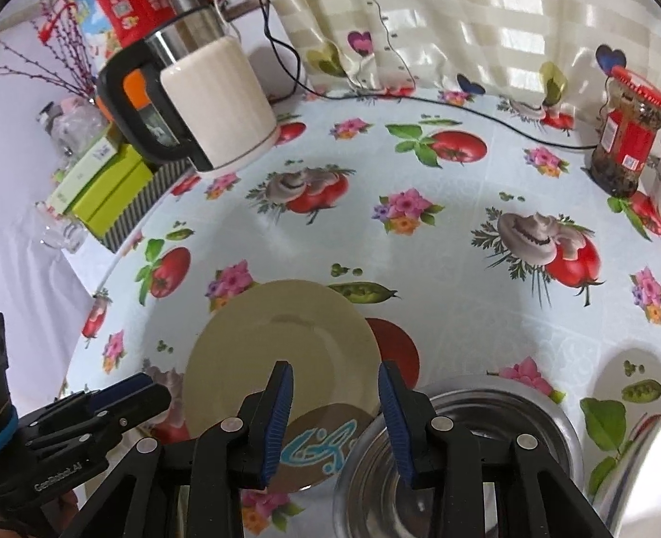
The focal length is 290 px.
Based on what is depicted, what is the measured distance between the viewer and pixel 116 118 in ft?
0.733

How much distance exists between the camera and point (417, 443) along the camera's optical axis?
0.067 meters

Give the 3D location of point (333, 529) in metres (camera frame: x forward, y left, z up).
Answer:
(0.123, -0.001, -0.157)

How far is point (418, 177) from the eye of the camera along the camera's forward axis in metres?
0.261

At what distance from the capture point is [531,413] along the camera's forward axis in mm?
101

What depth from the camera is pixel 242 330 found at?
206 mm

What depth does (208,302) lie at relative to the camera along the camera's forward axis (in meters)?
0.248

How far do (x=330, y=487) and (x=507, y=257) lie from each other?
0.202m

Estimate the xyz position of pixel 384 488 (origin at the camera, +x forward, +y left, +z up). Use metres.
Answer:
(0.118, -0.029, -0.114)

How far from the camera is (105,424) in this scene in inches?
4.02

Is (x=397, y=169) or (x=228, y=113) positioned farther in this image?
(x=228, y=113)

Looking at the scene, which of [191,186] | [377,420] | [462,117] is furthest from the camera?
[191,186]

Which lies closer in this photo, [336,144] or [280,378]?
[280,378]

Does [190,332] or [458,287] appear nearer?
[458,287]

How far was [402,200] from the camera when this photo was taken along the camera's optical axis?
248mm

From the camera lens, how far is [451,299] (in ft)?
0.610

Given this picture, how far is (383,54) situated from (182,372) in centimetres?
45.5

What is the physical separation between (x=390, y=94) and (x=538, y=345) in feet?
1.287

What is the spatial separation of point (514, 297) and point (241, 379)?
0.203m

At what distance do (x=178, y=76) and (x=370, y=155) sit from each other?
9.69 inches

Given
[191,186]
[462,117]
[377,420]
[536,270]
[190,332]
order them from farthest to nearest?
[191,186]
[462,117]
[190,332]
[536,270]
[377,420]

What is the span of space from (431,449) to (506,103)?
429 millimetres

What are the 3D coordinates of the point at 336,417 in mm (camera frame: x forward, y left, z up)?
(152, -3, -86)
